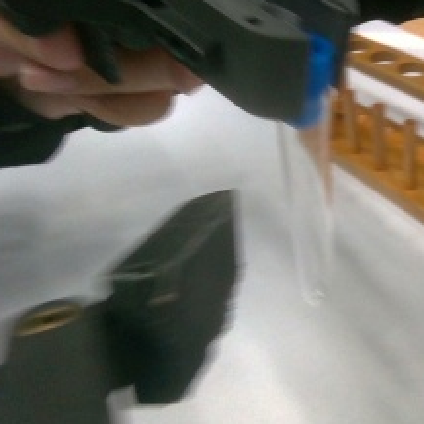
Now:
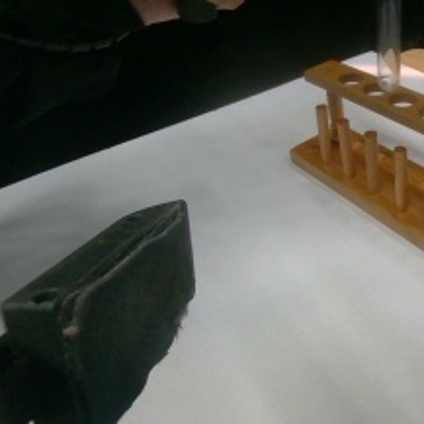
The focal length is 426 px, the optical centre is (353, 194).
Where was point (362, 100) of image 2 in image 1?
[369, 69]
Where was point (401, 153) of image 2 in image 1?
[410, 127]
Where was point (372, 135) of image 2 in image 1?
[379, 108]
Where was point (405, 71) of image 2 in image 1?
[413, 40]
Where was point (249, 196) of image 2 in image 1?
[249, 172]
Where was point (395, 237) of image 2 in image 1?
[403, 216]
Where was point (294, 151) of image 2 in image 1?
hidden
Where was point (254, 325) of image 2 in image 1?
[256, 308]
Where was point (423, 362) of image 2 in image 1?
out of view
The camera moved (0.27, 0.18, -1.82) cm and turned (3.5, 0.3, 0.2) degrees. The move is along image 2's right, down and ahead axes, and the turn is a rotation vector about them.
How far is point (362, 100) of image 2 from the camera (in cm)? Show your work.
Same point in image 1: (369, 69)
Lens distortion: small
With the camera's turn undone = (369, 69) rotated by (-3.5, -0.3, -0.2) degrees = (366, 97)
Parallax in x = 366 − 362 = 4 px, too small to triangulate
Depth by eye ≈ 34.7 cm
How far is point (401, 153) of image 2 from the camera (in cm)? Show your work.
Same point in image 1: (410, 127)
Lens distortion: small
With the camera's turn undone = (410, 127) rotated by (-3.5, -0.3, -0.2) degrees = (407, 153)
Parallax in x = 407 − 401 = 6 px, too small to triangulate
Depth by eye ≈ 30.4 cm
